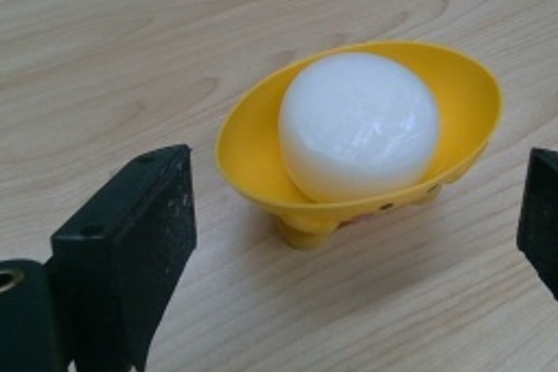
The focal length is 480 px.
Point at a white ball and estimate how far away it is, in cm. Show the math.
Pixel: (357, 123)
Edges: (281, 140), (435, 109)
Span in the image = √((435 − 281)² + (140 − 109)²) = 157 px
Physical span ≈ 6.3 cm
Depth = focal length × physical span ÷ span in the image = 480 × 6.3 ÷ 157 = 19.3 cm
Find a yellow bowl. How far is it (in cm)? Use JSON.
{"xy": [460, 106], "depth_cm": 21.9}
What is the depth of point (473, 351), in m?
0.20
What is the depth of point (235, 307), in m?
0.20
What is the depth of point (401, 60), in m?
0.22
